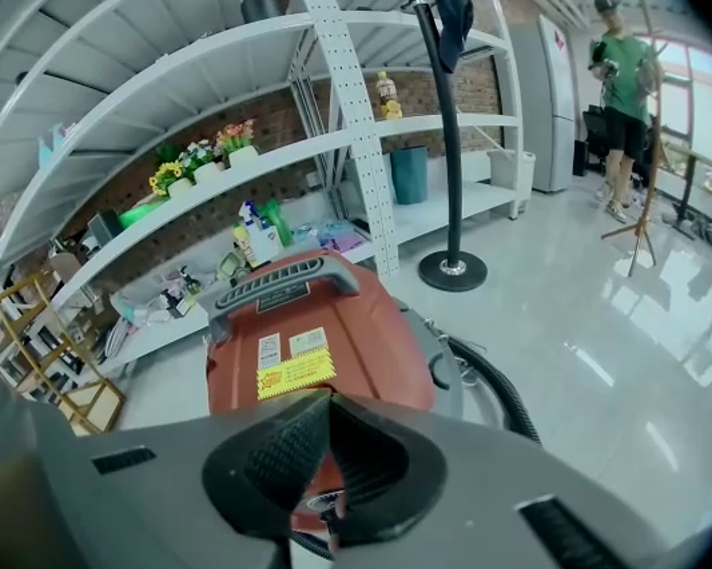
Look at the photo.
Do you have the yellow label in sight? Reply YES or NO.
YES.
